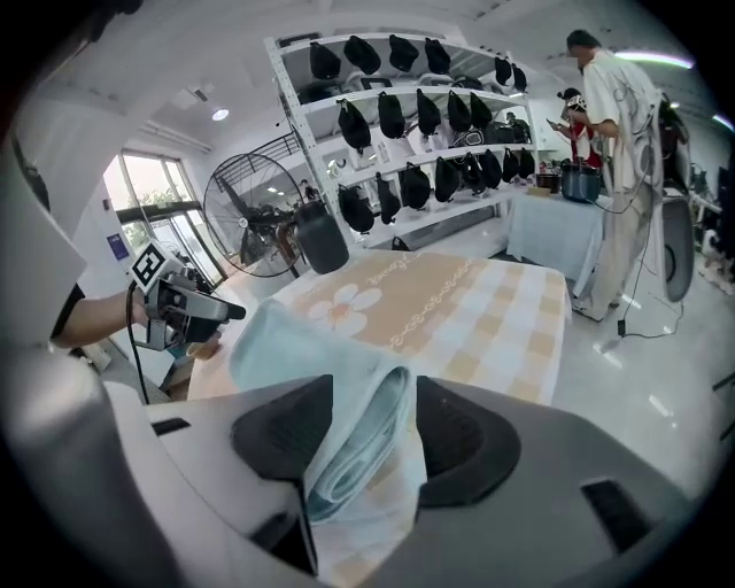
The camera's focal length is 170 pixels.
camera range to the spot at (x=496, y=281) = 26cm
depth reading for the spot at (x=458, y=372) = 17cm
the spot at (x=464, y=163) distance from viewpoint = 90cm
